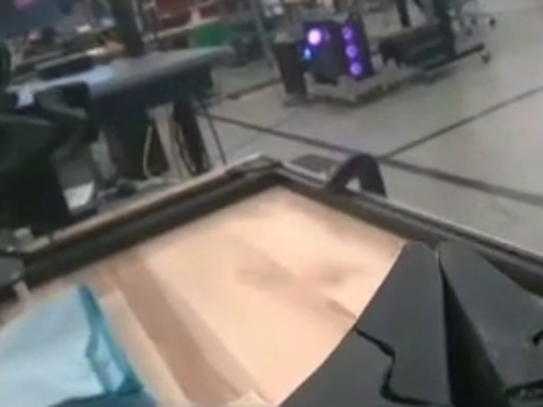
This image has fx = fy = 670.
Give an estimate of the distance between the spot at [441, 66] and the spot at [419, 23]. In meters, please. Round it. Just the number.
0.4
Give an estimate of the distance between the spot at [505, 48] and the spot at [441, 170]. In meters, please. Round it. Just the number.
2.3
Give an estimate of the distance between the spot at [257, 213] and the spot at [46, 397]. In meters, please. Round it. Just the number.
0.3
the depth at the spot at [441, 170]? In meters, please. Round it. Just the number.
3.2
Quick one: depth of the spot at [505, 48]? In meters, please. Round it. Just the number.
5.0
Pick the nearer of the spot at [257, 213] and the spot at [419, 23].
spot at [257, 213]
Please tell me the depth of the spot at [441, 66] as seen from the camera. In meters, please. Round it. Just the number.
5.0
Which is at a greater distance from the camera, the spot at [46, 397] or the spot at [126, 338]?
spot at [126, 338]
